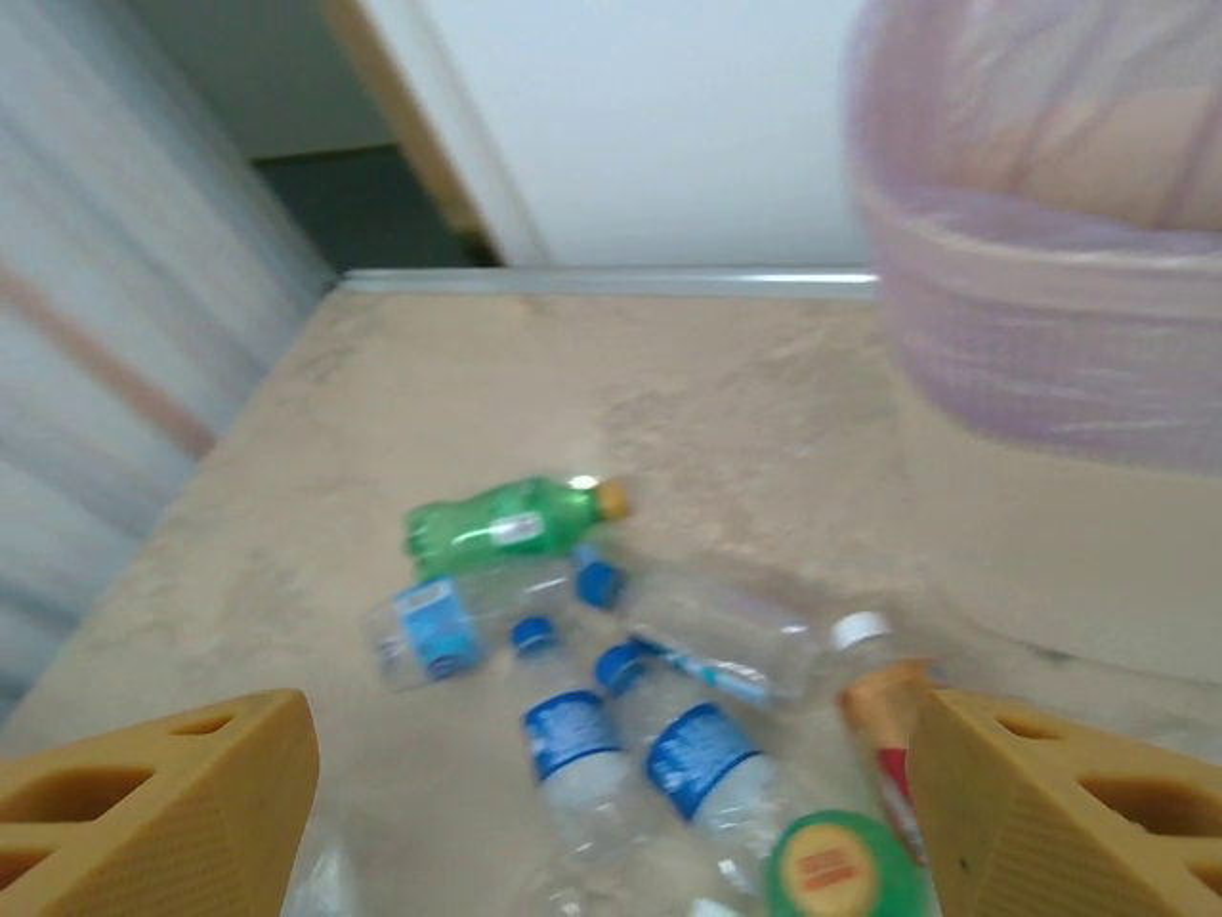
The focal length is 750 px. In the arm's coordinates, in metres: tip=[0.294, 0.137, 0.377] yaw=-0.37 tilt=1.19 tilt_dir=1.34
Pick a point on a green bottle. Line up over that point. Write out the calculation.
Green bottle: pixel (506, 520)
Where the gripper would land: below the image
Gap right in the image ≈ -0.184 m
Gap up in the image ≈ 0.270 m
Image right, in the arm's axes = (cos(yaw), sin(yaw)) = (cos(-0.37), sin(-0.37)) = (0.932, -0.362)
Image up, in the arm's axes = (-sin(yaw), cos(yaw)) = (0.362, 0.932)
Move = gap right × image right + gap up × image up = -0.184 × (0.932, -0.362) + 0.270 × (0.362, 0.932) = (-0.074, 0.318) m
New position = tip + move = (0.294, 0.137) + (-0.074, 0.318) = (0.220, 0.455) m
Length of the move = √((-0.074)² + 0.318²) = 0.326 m
Lined up before moving (within 0.02 m)? 0.326 ≥ 0.02, so no
